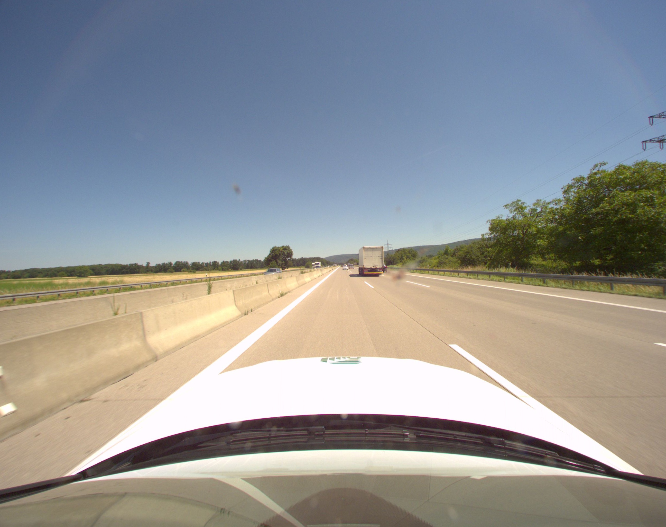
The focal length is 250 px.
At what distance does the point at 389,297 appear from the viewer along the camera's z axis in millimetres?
11462

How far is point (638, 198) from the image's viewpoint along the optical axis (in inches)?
667

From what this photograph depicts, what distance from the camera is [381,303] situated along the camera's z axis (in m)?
9.63

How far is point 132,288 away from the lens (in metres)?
29.8

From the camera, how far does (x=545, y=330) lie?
5.51 meters

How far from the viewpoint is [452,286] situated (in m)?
16.2

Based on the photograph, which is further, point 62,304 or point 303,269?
point 303,269

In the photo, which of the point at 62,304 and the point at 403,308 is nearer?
the point at 62,304

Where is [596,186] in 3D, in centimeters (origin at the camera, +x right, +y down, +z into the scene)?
(2216, -641, 2134)

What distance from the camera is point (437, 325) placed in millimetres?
6140

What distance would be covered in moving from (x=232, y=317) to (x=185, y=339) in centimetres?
201

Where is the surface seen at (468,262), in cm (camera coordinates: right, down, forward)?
(2336, 8, 4470)

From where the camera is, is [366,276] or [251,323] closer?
[251,323]

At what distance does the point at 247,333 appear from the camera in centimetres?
574

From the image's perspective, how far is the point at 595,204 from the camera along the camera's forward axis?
20.0 m

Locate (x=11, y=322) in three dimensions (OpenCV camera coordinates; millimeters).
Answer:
(-5476, 999, 4184)

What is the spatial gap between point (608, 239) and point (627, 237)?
1.13 m

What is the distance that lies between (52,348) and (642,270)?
28.2 metres

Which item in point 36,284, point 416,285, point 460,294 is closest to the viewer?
point 460,294

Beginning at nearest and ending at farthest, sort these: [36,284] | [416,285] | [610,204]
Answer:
1. [416,285]
2. [610,204]
3. [36,284]

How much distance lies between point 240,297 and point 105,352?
15.2 feet

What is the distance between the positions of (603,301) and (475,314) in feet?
20.6

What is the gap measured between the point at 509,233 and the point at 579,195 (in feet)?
35.3
